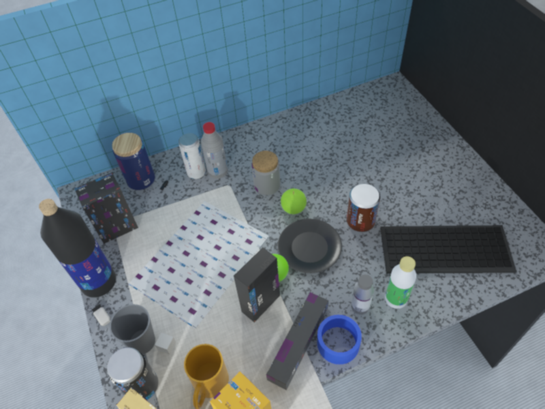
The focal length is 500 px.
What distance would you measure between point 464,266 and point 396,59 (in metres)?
0.735

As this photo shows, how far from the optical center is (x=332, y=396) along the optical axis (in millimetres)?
1738

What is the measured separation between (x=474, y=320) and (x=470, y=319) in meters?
0.026

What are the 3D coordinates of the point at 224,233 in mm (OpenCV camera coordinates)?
(-123, 74, 1294)

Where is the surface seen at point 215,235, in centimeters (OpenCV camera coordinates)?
(-14.6, 7.9, 129.2)

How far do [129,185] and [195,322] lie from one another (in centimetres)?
45.3

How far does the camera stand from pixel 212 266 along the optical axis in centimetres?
123.8

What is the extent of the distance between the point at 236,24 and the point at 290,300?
27.28 inches

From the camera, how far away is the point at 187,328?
1.143 meters

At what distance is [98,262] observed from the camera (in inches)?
44.42

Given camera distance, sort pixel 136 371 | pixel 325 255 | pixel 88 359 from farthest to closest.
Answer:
pixel 88 359 → pixel 325 255 → pixel 136 371

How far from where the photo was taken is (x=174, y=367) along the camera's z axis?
1.092m

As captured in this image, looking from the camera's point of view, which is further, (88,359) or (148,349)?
(88,359)

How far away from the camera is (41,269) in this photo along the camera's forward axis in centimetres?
210.0

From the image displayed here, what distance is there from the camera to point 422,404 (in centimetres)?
170.8

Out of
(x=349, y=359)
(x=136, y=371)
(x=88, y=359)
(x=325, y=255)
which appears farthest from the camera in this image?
(x=88, y=359)

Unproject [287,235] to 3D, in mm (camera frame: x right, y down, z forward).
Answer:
(37, 78, 1270)

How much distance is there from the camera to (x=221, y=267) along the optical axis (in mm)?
1234

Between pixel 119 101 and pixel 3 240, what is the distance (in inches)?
49.92

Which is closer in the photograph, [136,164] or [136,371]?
[136,371]

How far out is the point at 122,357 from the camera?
973mm

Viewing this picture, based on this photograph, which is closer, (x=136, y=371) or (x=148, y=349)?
(x=136, y=371)

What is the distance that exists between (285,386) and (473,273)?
0.520m
